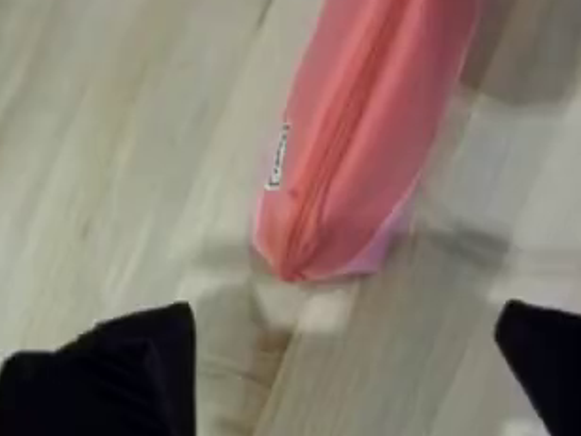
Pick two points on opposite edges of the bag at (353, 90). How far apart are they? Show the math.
True size ≈ 7.9 cm
Edges: (299, 69), (438, 123)
Size in pixels = √((438 - 299)² + (123 - 69)²) = 149 px
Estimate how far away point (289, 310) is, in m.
0.407
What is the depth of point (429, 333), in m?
0.389
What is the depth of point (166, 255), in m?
0.425
